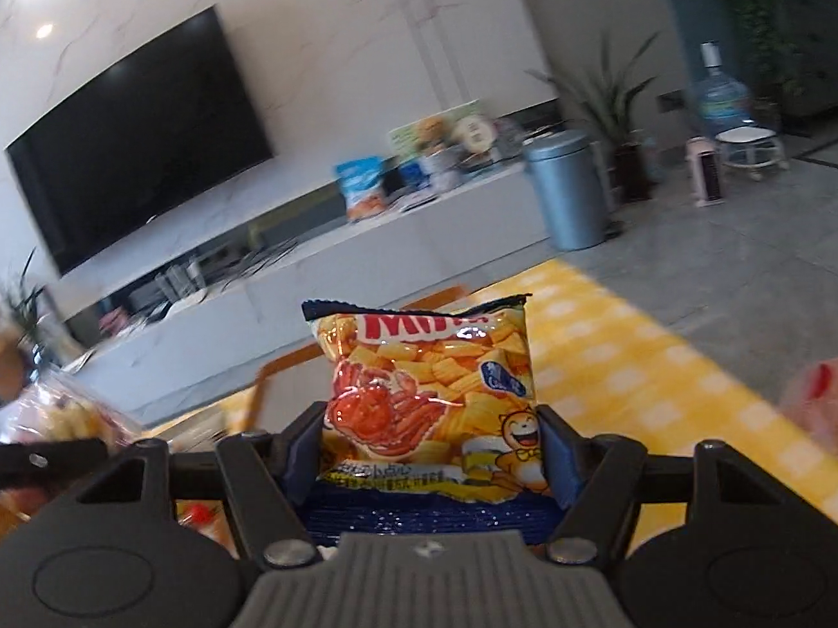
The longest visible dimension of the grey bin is 0.4 meters.
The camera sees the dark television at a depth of 1.6 meters.
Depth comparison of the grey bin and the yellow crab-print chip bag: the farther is the grey bin.
